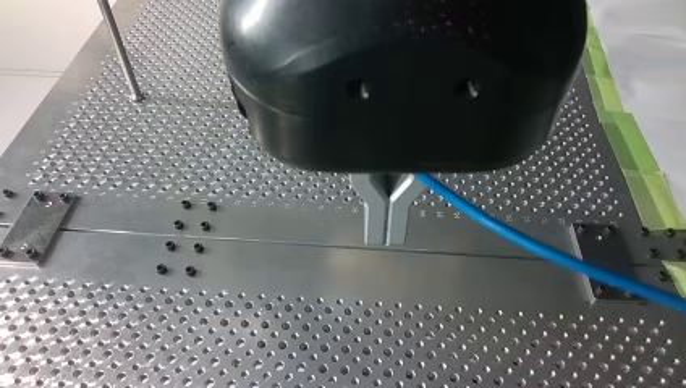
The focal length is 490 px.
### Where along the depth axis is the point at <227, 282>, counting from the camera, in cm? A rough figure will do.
Depth: 51 centimetres.

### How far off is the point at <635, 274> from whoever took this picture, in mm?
Approximately 526 millimetres.

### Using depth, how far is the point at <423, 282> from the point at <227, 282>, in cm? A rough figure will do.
approx 20 centimetres

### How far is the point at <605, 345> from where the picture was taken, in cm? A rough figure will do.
47 centimetres or so.

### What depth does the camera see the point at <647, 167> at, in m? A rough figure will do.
The camera is 0.63 metres from the point at <647, 167>.

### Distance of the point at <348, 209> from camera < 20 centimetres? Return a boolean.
False

